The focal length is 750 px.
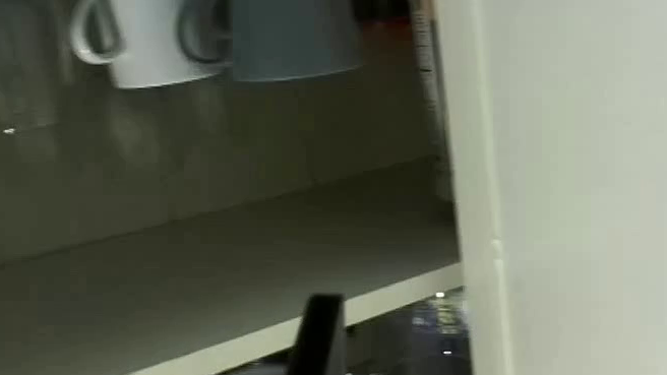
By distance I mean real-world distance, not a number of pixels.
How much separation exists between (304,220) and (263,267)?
109 mm

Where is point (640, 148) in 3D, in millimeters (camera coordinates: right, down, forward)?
(188, -24, 445)

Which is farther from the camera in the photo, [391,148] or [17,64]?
[391,148]

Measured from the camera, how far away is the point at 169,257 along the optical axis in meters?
0.664

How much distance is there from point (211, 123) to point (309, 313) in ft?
2.005

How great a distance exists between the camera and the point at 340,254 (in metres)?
0.634

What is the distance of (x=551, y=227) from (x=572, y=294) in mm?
52

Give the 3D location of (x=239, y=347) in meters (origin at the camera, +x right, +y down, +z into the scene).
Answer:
(-0.063, 0.109, 0.509)

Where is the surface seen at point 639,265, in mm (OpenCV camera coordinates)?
(198, 50, 465)

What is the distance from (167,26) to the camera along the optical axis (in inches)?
21.89

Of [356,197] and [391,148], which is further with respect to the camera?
[391,148]

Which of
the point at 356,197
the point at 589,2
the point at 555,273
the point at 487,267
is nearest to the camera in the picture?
the point at 589,2

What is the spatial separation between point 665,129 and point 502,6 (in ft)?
0.531

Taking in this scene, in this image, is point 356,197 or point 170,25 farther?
point 356,197

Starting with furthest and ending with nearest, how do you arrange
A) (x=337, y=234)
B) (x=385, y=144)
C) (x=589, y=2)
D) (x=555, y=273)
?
(x=385, y=144) > (x=337, y=234) > (x=555, y=273) > (x=589, y=2)

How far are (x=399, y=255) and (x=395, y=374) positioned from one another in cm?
18.5

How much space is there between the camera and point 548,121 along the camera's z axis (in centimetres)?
51.6

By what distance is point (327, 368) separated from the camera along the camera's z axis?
0.127m

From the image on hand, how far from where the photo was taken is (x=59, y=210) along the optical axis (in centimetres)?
69.3

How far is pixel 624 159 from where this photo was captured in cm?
45.9

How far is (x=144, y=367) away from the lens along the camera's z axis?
1.593ft

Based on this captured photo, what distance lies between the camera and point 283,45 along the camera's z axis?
536 millimetres

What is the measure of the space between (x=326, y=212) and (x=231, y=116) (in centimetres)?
13.3
